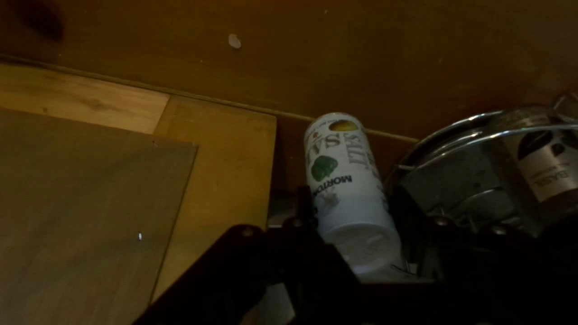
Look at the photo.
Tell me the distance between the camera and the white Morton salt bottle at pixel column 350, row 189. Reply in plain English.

It's about 15.1 cm away.

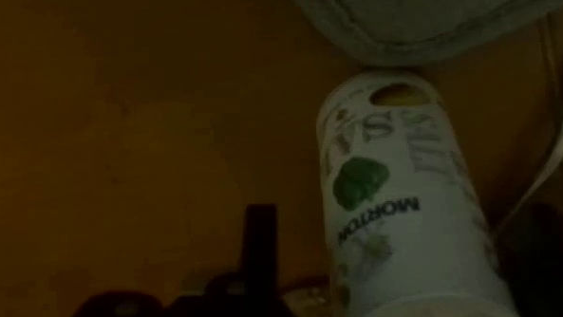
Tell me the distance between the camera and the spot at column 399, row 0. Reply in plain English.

It's about 19.7 cm away.

